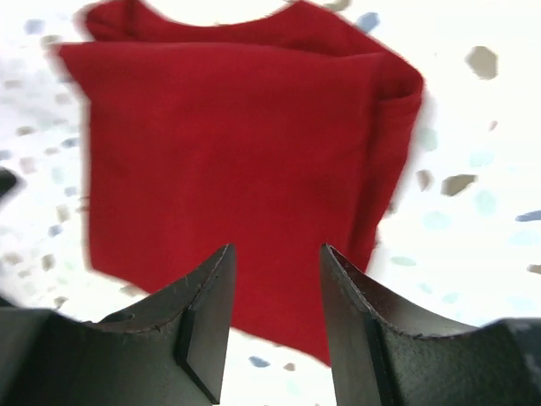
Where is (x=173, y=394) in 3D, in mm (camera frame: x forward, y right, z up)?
(67, -19, -37)

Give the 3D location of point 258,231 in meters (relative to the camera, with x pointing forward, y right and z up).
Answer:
(0.255, -0.009, -0.021)

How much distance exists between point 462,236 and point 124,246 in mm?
277

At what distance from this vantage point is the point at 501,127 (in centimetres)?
19.8

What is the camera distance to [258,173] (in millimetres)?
244

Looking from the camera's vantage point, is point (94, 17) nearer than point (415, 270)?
No

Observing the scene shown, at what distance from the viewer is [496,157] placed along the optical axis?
20.2cm

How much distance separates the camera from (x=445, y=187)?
217mm

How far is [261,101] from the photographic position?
0.23 metres

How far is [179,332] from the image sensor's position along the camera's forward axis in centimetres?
6.9

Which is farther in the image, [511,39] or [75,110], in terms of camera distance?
[75,110]

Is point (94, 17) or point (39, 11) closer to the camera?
point (94, 17)

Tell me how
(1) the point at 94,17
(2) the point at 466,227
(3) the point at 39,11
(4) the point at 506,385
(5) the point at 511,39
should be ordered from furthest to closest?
(3) the point at 39,11 → (1) the point at 94,17 → (2) the point at 466,227 → (5) the point at 511,39 → (4) the point at 506,385

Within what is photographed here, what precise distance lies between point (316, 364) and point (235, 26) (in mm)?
268

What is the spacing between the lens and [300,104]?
0.22 metres

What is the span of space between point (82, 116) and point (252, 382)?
11.39 inches

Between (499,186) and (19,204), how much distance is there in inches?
17.73

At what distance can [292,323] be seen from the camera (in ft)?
0.88

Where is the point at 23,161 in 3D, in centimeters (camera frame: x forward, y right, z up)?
(36.4, -25.6, 4.3)

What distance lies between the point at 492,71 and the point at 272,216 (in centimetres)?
15.9

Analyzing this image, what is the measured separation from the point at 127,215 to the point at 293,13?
21.0 cm

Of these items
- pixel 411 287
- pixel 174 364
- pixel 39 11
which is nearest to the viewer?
pixel 174 364

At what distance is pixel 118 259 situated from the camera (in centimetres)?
32.8
